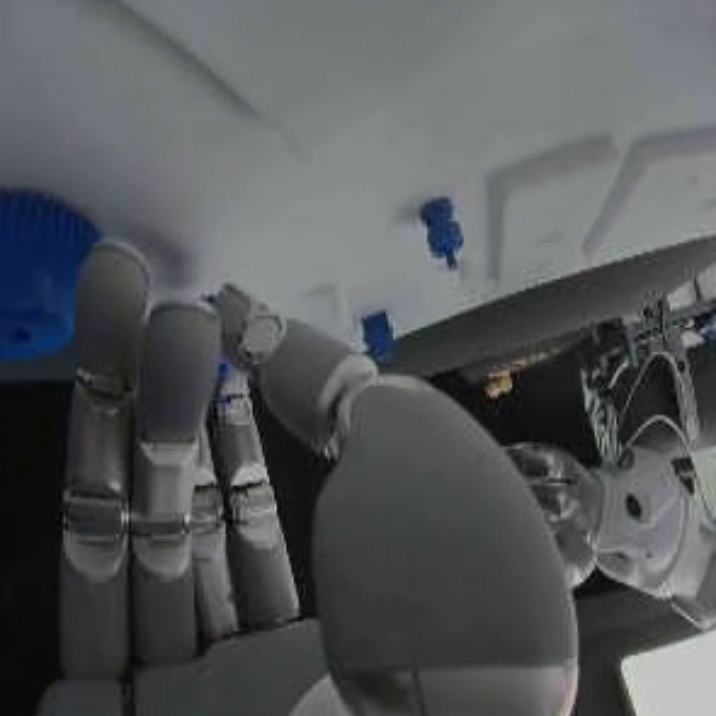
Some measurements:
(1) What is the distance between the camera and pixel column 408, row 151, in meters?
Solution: 0.098 meters
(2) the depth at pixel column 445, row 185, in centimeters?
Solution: 11.8 centimeters
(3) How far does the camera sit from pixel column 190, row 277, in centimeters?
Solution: 12.1 centimeters
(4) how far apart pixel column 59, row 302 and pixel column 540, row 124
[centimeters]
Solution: 14.9 centimeters
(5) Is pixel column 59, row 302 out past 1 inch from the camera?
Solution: Yes
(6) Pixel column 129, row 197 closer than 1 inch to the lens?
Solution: No
